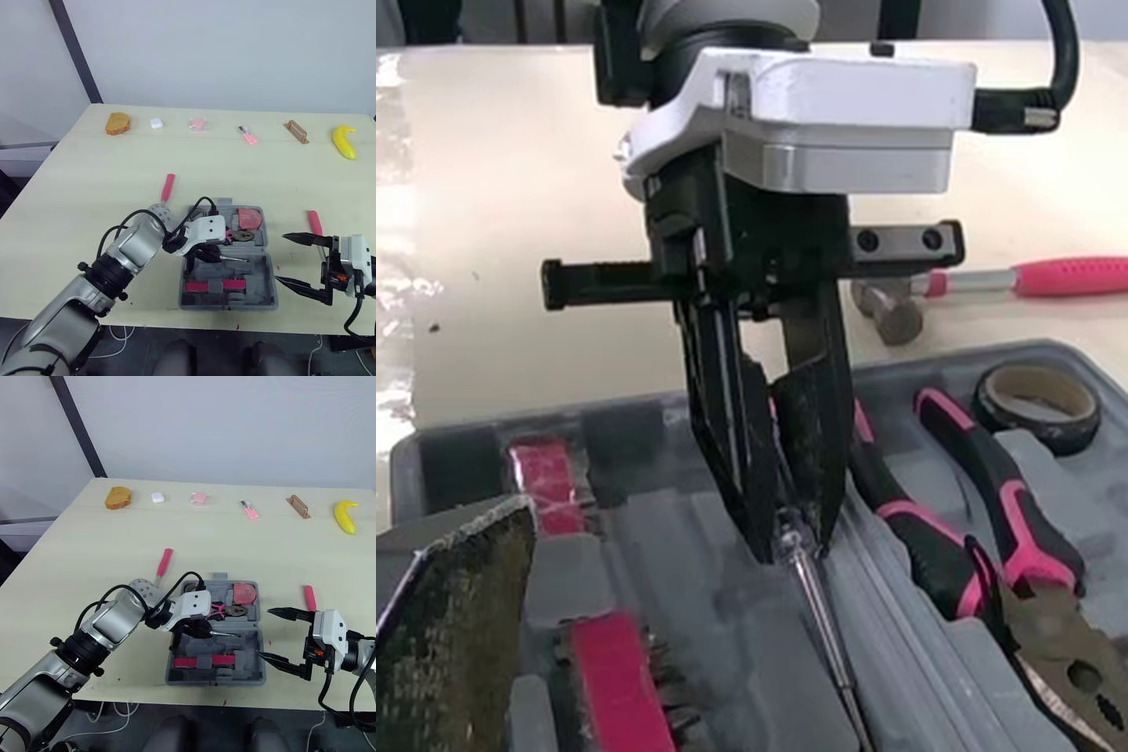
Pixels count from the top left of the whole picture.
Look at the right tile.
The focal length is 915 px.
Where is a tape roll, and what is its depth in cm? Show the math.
Location: (1043, 398)
Edges: (978, 382), (1099, 426)
Apparent size = sqrt((1099 - 978)^2 + (426 - 382)^2) = 129 px
Physical size ≈ 4.2 cm
Depth = focal length * physical size / apparent size = 915 * 4.2 / 129 = 29.8 cm
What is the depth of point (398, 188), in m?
0.47
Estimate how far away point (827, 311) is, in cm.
23.6
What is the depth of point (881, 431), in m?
0.31
